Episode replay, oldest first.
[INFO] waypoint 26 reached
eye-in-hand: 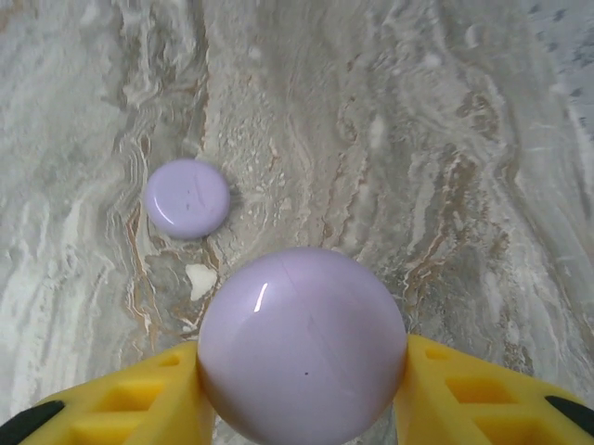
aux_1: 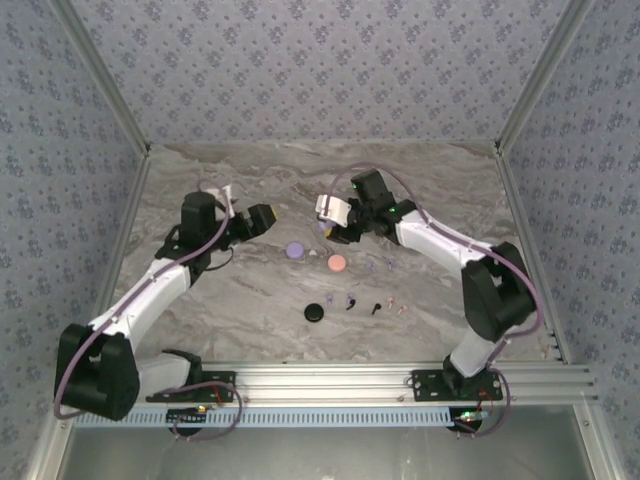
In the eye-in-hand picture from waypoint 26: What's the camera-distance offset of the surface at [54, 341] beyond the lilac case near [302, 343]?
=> 107 mm
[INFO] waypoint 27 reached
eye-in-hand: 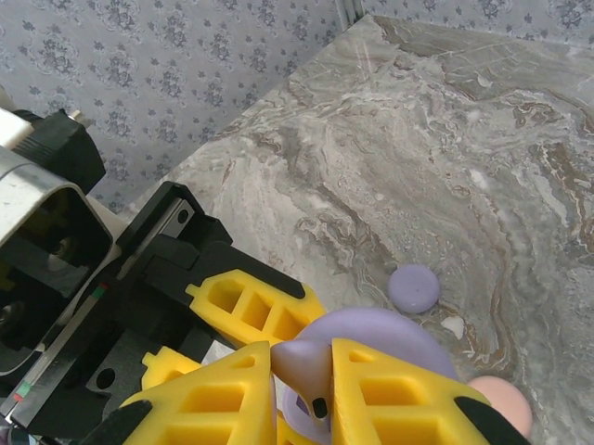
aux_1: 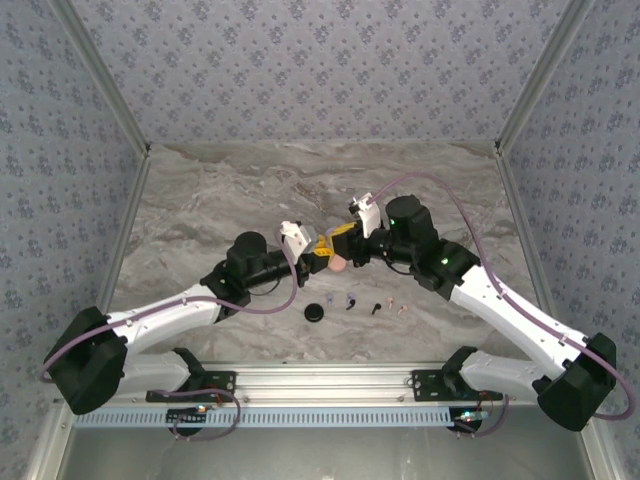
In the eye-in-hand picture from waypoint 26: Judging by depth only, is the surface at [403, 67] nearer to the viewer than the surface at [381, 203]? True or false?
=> False
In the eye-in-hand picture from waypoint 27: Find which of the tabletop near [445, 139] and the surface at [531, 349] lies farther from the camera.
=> The tabletop near [445, 139]
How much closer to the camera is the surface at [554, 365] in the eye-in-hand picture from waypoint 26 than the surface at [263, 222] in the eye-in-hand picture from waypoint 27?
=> 223 mm
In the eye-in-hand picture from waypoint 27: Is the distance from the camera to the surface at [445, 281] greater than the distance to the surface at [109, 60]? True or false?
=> False
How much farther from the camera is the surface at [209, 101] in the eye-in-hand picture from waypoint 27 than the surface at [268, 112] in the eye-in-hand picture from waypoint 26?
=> 429 mm
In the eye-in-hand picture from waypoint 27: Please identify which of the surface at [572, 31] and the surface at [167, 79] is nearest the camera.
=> The surface at [572, 31]
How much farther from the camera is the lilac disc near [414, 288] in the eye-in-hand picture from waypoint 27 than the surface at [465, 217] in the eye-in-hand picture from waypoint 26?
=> 53 mm
